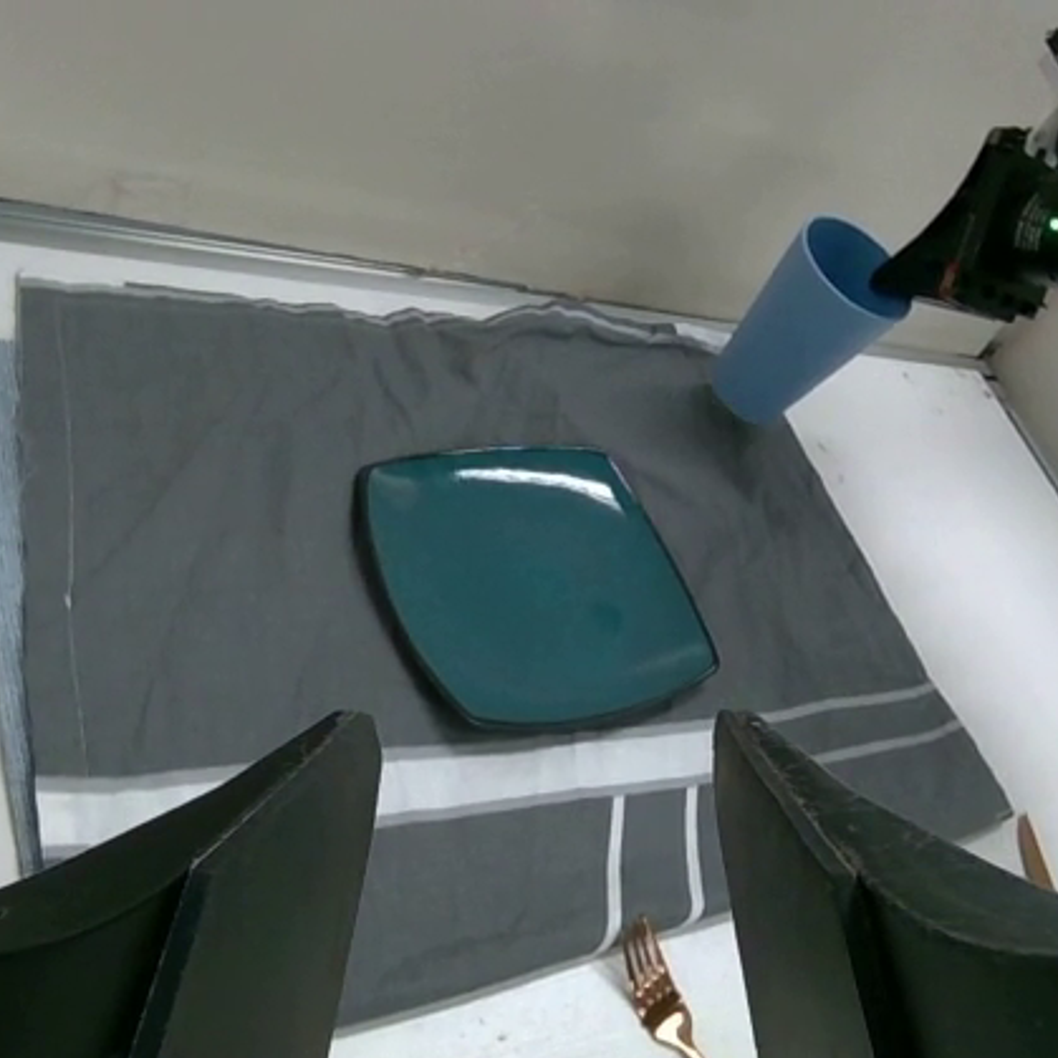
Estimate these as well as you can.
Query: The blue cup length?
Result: Roughly 141 mm.
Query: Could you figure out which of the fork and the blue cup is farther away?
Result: The blue cup.
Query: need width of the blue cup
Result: Roughly 71 mm.
